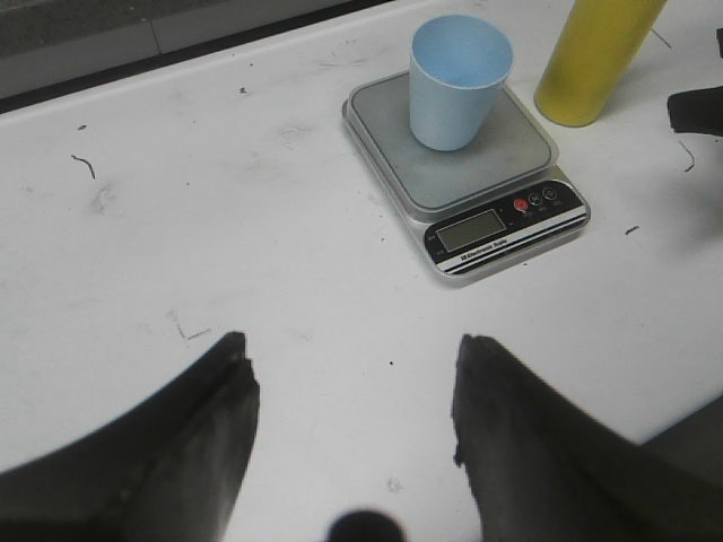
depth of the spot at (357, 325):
42 cm
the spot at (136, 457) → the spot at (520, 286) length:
40 cm
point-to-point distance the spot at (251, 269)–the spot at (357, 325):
10 cm
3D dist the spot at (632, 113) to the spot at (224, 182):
39 cm
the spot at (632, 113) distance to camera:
54 cm
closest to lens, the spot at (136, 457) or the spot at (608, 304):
the spot at (136, 457)
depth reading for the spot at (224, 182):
48 cm
